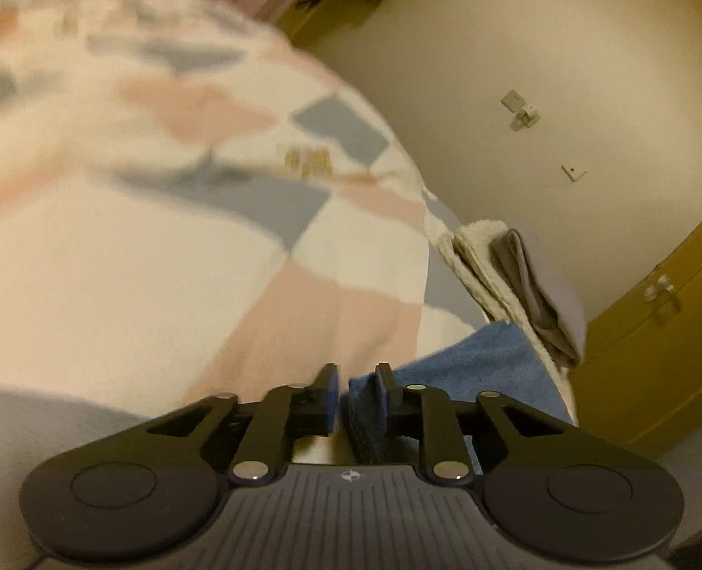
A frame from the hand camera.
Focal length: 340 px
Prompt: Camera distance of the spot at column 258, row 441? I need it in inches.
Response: 2.7 in.

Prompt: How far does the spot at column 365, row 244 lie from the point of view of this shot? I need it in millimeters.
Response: 285 mm.

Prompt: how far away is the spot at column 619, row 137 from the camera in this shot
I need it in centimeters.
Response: 99.9 cm.

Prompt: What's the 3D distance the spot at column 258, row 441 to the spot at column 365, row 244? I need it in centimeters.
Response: 22.9 cm.

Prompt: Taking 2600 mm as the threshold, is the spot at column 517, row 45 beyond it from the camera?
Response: No.

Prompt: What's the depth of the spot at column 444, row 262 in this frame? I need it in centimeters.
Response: 40.0 cm.

